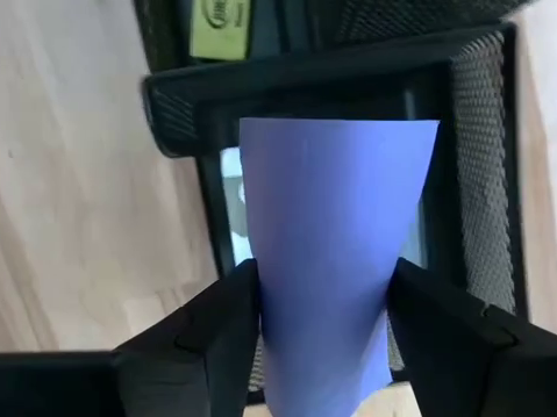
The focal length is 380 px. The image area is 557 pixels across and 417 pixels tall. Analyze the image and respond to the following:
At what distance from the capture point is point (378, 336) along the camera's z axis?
9.6cm

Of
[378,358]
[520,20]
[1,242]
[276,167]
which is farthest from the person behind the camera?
[1,242]

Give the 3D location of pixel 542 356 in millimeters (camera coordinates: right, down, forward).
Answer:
(35, 20, 48)

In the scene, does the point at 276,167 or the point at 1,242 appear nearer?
the point at 276,167

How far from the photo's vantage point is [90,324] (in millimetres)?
176

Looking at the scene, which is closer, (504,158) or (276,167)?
(276,167)

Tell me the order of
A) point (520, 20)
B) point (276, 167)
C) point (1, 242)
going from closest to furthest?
point (276, 167), point (520, 20), point (1, 242)

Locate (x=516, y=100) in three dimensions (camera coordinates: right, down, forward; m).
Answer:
(0.091, -0.042, 0.141)

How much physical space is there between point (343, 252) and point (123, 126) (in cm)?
11.9

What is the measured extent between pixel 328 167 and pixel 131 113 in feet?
0.375

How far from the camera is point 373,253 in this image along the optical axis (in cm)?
8.3

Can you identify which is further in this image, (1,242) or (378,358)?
(1,242)

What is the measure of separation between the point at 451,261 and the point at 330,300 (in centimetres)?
9.7

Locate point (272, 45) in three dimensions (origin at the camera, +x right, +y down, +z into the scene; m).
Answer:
(-0.002, -0.064, 0.149)

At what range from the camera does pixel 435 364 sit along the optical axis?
75mm

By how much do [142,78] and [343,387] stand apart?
136mm

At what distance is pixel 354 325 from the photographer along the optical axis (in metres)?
0.090

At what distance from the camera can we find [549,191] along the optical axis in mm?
155

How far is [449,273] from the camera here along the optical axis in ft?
0.532

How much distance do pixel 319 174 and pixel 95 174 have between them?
12.3cm

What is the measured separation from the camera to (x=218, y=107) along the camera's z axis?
0.154 meters

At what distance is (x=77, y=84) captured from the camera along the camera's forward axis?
0.157m

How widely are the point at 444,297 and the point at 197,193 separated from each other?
0.114m
